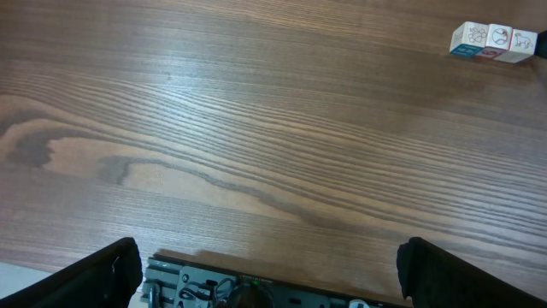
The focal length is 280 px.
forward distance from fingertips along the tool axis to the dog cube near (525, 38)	12.2 inches
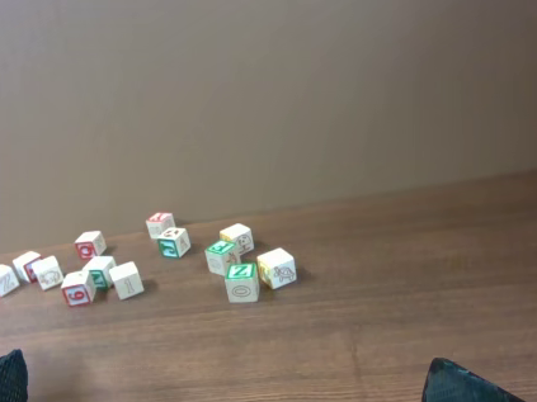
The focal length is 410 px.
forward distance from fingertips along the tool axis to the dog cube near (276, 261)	12.3 inches
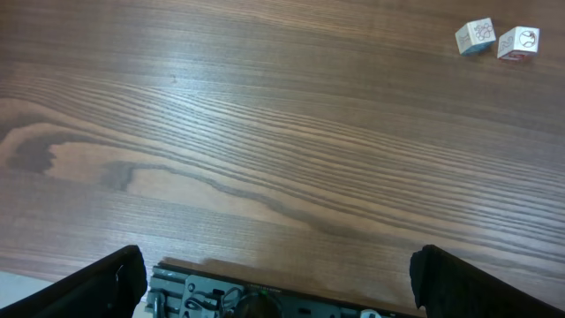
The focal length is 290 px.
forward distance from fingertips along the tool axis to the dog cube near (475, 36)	12.6 inches
